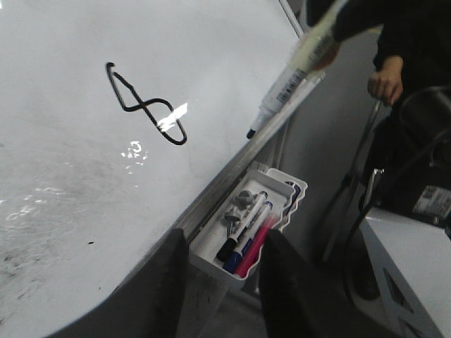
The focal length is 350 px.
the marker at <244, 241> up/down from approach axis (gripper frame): down: 8 in
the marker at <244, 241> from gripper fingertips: 15 in
